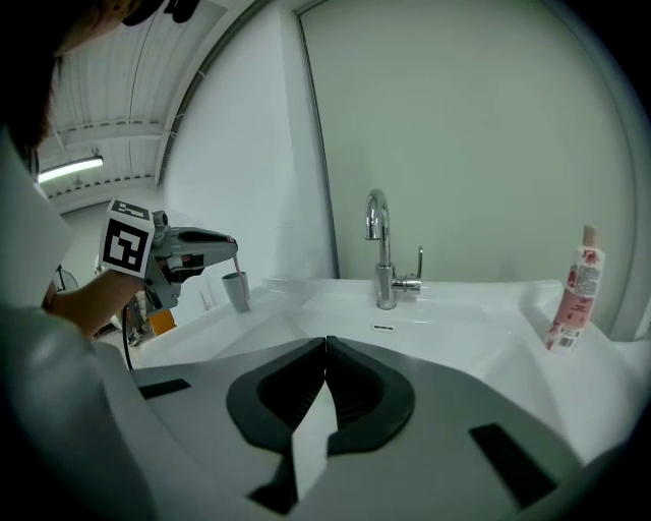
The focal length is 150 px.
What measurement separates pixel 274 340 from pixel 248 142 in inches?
29.08

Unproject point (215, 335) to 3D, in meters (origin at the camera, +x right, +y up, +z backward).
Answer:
(-0.294, -0.197, -0.335)

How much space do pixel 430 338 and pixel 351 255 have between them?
0.38 m

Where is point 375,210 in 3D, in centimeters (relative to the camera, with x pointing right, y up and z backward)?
(6.6, 6.7, -19.1)

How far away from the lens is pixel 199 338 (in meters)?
0.32

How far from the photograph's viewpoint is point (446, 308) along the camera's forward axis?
11.50 inches

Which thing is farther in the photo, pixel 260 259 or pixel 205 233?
pixel 260 259

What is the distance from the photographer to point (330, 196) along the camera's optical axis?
0.59m

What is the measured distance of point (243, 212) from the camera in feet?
2.06

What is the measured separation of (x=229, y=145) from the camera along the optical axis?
582 millimetres

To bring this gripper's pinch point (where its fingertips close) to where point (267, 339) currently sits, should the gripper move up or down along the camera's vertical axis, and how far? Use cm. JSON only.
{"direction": "down", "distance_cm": 14.3}

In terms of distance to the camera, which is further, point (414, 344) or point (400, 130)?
point (400, 130)

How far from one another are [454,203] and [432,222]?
0.09 metres

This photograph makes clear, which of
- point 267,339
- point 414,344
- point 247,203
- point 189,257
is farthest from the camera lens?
point 247,203

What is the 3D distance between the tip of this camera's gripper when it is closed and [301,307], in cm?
33.6

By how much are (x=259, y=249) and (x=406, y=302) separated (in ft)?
1.88

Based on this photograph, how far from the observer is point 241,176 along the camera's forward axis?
0.58 m

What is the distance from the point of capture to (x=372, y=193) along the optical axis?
0.665 ft

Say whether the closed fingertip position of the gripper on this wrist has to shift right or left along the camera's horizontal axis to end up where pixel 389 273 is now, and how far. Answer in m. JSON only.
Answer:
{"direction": "right", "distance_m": 0.143}

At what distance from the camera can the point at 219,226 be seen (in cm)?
79.1

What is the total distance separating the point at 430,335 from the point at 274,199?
599 mm

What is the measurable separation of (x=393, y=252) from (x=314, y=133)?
54.2 cm

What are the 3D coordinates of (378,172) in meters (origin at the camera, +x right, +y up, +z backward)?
(0.174, 0.292, -0.450)

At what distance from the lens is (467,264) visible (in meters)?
0.38

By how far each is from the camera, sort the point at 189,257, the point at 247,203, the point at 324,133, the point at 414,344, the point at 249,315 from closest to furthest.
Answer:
the point at 189,257 → the point at 414,344 → the point at 249,315 → the point at 324,133 → the point at 247,203

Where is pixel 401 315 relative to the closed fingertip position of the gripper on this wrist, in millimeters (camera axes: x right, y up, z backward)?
(174, -68, -204)

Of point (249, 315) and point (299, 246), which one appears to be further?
point (299, 246)
